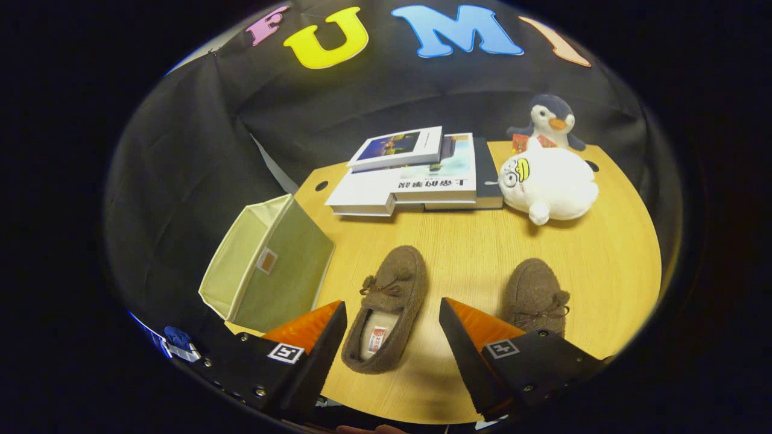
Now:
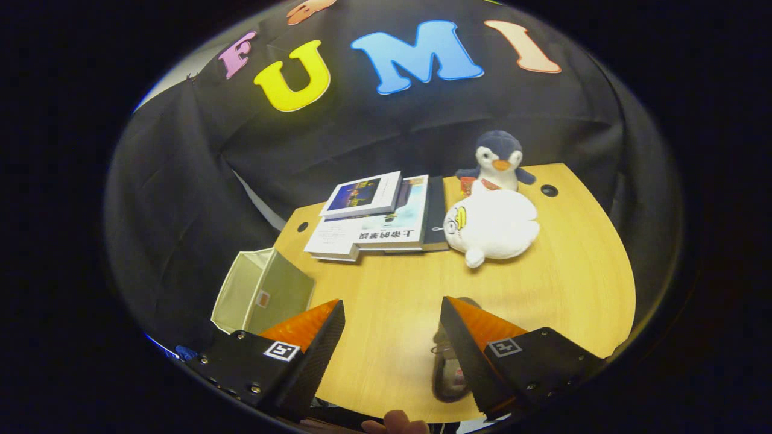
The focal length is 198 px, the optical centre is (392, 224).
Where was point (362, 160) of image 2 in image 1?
[394, 119]
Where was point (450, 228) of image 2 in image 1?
[509, 180]
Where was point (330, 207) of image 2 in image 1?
[361, 157]
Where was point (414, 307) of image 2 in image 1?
[465, 273]
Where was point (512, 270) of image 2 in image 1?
[572, 235]
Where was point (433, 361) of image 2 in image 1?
hidden
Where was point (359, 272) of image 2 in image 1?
[393, 232]
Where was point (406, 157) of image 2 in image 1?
[443, 119]
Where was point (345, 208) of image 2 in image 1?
[380, 156]
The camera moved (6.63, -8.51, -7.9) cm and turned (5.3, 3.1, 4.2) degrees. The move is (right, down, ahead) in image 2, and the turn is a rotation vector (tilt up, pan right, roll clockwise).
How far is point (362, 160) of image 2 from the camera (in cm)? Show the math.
Same point in image 1: (394, 119)
Lens distortion: too large to triangulate
Depth by eye ≈ 72.2 cm
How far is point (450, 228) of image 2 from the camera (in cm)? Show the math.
Same point in image 1: (509, 180)
Lens distortion: too large to triangulate
Depth by eye ≈ 40.6 cm
